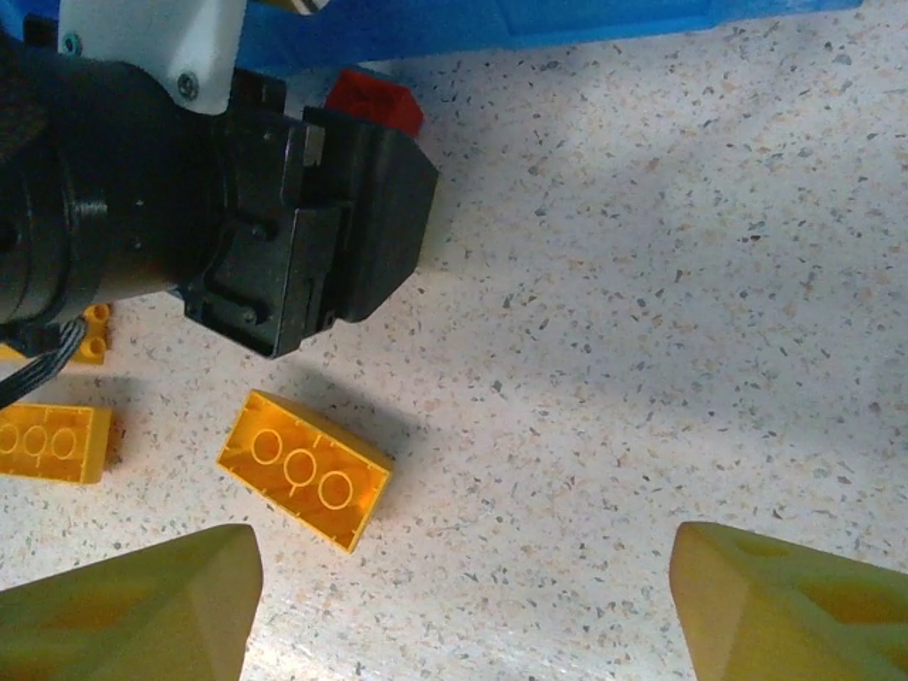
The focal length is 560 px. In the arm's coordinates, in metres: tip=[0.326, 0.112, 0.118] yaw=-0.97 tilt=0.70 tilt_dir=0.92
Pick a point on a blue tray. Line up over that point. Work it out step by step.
Blue tray: pixel (351, 31)
Where the gripper would land: (542, 503)
Error right in the picture: about -0.056 m
Error up in the picture: about 0.167 m
Picture right, in the arm's axes = (cos(yaw), sin(yaw)) = (cos(-0.97), sin(-0.97)) = (0.565, -0.825)
Picture up, in the arm's axes = (-sin(yaw), cos(yaw)) = (0.825, 0.565)
Move = error right * picture right + error up * picture up = -0.056 * (0.565, -0.825) + 0.167 * (0.825, 0.565) = (0.106, 0.141) m
New position = tip + move = (0.326, 0.112) + (0.106, 0.141) = (0.432, 0.253) m
Distance to move = sqrt(0.106^2 + 0.141^2) = 0.176 m
Lined up to begin with (within 0.02 m)? 0.176 >= 0.02, so no
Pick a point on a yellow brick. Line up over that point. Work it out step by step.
Yellow brick: pixel (327, 475)
Where the gripper would land: (542, 503)
Error right in the picture: about -0.072 m
Error up in the picture: about 0.010 m
Picture right, in the arm's axes = (cos(yaw), sin(yaw)) = (cos(-0.97), sin(-0.97)) = (0.565, -0.825)
Picture up, in the arm's axes = (-sin(yaw), cos(yaw)) = (0.825, 0.565)
Move = error right * picture right + error up * picture up = -0.072 * (0.565, -0.825) + 0.010 * (0.825, 0.565) = (-0.032, 0.065) m
New position = tip + move = (0.326, 0.112) + (-0.032, 0.065) = (0.294, 0.177) m
Distance to move = sqrt((-0.032)^2 + 0.065^2) = 0.072 m
Lined up to begin with (within 0.02 m)? 0.072 >= 0.02, so no
